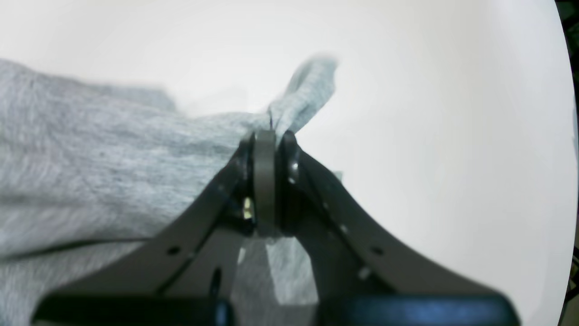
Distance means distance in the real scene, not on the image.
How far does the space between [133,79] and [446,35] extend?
0.32 m

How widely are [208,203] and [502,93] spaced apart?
377 millimetres

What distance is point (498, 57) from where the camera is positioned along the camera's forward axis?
1.015 ft

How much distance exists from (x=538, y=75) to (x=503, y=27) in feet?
0.28

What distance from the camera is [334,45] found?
23.2cm

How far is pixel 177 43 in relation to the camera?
18.5 cm

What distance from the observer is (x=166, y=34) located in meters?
0.18

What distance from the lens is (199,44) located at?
7.50 inches

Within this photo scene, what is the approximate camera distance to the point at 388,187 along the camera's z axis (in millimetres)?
226

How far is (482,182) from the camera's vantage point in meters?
0.27

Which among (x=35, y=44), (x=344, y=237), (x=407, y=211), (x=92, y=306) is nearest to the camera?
(x=92, y=306)

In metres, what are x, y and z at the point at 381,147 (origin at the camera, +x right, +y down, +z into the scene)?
(0.085, -0.015, 0.232)

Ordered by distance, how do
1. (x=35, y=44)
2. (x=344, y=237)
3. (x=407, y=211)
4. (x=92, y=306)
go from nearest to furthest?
(x=92, y=306) < (x=344, y=237) < (x=35, y=44) < (x=407, y=211)

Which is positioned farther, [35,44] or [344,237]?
[35,44]

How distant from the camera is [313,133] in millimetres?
211

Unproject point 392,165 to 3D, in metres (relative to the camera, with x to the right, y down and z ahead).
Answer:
(0.096, 0.002, 0.232)

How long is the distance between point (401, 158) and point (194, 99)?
0.622 feet

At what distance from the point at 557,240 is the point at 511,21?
0.943ft

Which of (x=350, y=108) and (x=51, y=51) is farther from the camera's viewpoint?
(x=350, y=108)

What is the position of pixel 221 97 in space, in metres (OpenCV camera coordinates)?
(-0.052, -0.050, 0.189)

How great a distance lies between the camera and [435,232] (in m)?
0.23

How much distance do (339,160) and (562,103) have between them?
1.219 feet

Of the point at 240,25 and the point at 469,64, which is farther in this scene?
the point at 469,64
